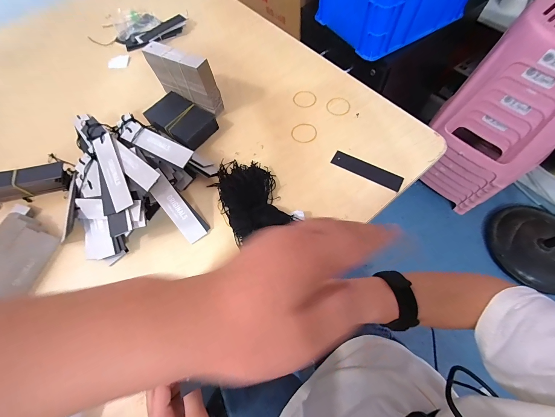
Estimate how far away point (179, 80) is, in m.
0.466
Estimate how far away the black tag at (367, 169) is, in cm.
44.3
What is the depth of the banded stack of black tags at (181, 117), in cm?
49.7
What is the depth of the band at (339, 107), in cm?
51.2
